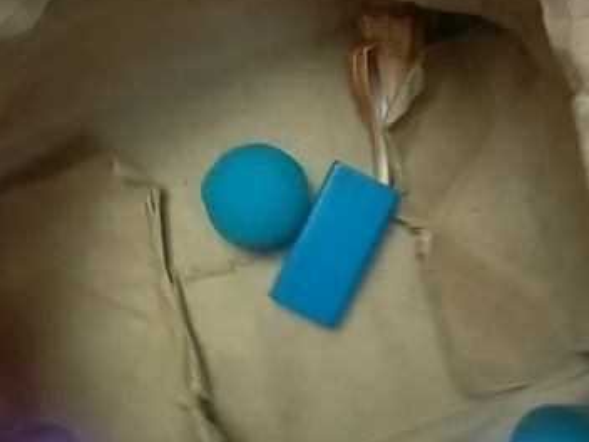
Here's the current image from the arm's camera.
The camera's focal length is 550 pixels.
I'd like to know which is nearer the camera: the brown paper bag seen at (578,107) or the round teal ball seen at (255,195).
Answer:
brown paper bag
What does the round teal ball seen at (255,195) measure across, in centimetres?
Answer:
4.2
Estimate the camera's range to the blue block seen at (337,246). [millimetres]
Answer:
219
